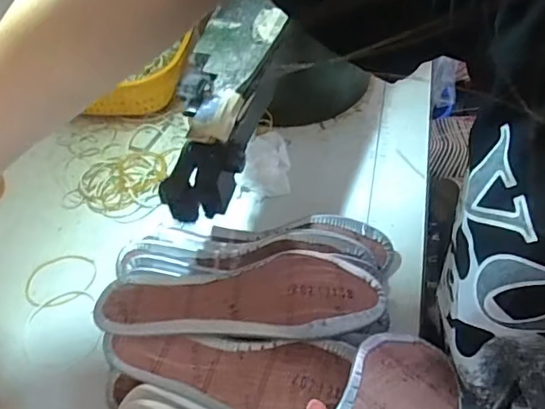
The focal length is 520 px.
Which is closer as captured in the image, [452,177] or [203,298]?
[203,298]

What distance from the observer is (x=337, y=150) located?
644mm

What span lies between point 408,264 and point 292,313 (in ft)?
0.545

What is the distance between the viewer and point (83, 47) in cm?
31.4

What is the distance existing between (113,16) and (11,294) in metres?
0.351

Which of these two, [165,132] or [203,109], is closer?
[203,109]

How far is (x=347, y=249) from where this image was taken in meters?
0.496

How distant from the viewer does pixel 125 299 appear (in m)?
0.459

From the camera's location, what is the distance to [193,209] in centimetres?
43.8

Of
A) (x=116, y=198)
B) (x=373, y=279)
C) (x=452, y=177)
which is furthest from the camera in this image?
(x=452, y=177)

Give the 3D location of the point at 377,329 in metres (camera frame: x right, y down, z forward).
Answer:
(0.093, 0.109, 0.460)

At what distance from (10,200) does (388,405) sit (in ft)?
1.655

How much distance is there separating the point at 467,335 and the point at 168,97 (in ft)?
1.569

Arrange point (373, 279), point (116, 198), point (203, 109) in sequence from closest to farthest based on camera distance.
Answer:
point (203, 109) → point (373, 279) → point (116, 198)

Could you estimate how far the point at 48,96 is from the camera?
33.1 centimetres

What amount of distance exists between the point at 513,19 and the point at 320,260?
29.0 cm

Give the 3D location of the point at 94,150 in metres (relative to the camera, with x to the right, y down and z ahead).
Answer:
(-0.213, -0.067, 0.661)

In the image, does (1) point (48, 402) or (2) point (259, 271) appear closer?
(2) point (259, 271)

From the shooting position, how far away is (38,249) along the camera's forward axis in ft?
1.906

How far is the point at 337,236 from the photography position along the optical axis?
504 mm

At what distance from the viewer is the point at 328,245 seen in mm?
495

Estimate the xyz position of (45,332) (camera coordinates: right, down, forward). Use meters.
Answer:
(-0.208, 0.118, 0.524)

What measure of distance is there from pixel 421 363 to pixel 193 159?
8.95 inches
